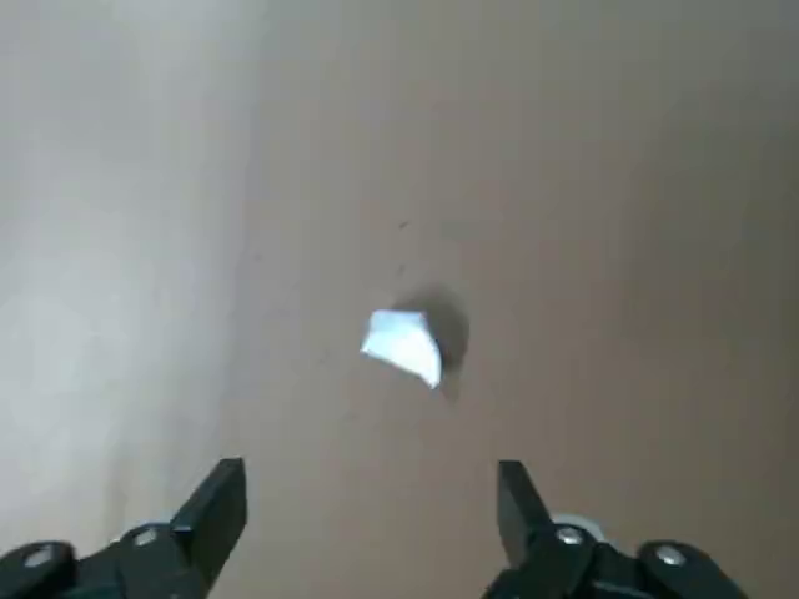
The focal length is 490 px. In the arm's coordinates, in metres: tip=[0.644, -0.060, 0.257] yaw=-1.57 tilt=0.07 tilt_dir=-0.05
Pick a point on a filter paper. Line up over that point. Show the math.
Filter paper: pixel (402, 346)
Spot straight below the gripper: (391, 353)
Offset right in the picture ≈ 0.010 m
Offset up in the picture ≈ 0.006 m
Picture right, in the arm's axes = (cos(yaw), sin(yaw)) = (cos(-1.57), sin(-1.57)) = (0.001, -1.000)
Picture up, in the arm's axes = (-sin(yaw), cos(yaw)) = (1.000, 0.001)
Move = offset right × picture right + offset up × picture up = 0.010 × (0.001, -1.000) + 0.006 × (1.000, 0.001) = (0.006, -0.010) m
Target = tip + move = (0.644, -0.060) + (0.006, -0.010) = (0.650, -0.070) m
Distance to move = √(0.006² + (-0.010)²) = 0.012 m
Lined up before the move (within 0.02 m)? 0.012 < 0.02, so yes
